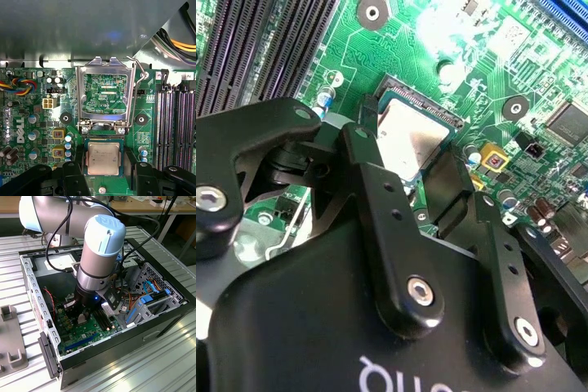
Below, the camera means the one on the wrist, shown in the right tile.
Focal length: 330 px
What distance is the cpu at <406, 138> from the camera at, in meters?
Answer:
0.147 m
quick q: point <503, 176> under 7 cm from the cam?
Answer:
no
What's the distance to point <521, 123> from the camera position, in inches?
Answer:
6.0 in
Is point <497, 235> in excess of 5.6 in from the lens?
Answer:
no
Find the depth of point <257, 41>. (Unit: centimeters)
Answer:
12.1 cm
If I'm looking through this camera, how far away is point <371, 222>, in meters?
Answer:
0.079 m
